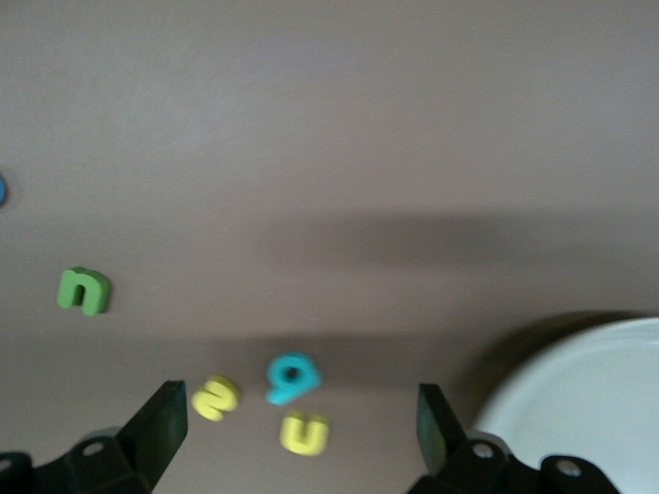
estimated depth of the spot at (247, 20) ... 20.5 centimeters.
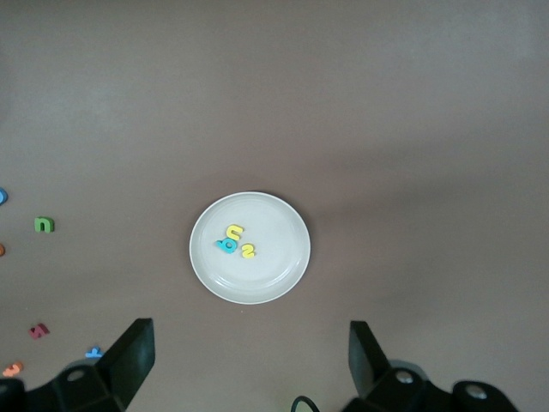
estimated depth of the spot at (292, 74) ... 50.7 centimeters.
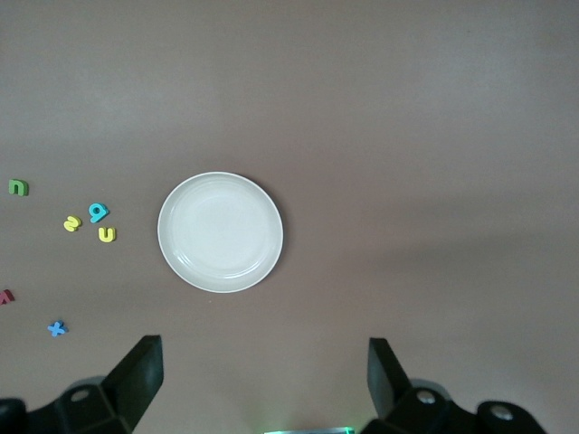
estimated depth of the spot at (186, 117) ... 53.8 centimeters.
